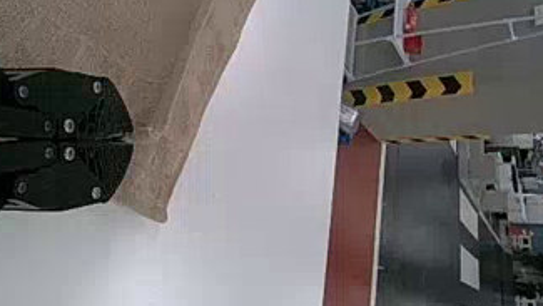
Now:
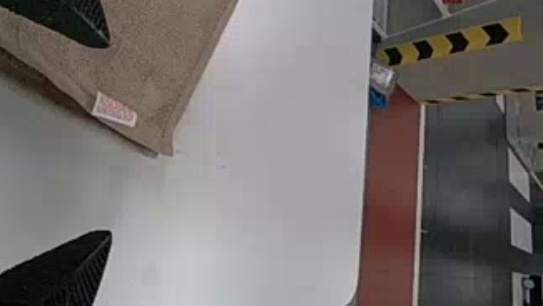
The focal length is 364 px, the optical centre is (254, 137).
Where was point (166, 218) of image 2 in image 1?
[142, 282]
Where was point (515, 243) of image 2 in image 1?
[464, 280]
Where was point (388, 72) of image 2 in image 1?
[353, 112]
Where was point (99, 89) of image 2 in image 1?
moved
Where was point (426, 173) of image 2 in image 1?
[385, 210]
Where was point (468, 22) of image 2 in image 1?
[426, 72]
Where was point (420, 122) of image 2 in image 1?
[380, 161]
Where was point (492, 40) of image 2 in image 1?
[446, 91]
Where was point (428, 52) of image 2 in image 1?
[390, 96]
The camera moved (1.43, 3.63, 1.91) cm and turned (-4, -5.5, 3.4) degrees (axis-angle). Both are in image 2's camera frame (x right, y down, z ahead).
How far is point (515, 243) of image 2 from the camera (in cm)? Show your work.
Same point in image 1: (464, 280)
Lens distortion: small
With the camera's turn undone = (464, 280) rotated by (4, 5.5, -3.4) degrees = (515, 245)
Shift in y = 245 - 243 = 2 px, too small to triangulate
Depth ≈ 560.0 cm
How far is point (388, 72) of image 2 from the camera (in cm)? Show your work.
Same point in image 1: (353, 112)
Lens distortion: small
With the camera's turn undone = (353, 112) rotated by (4, 5.5, -3.4) degrees = (390, 78)
Shift in y = 78 - 72 = 6 px, too small to triangulate
Depth ≈ 220.0 cm
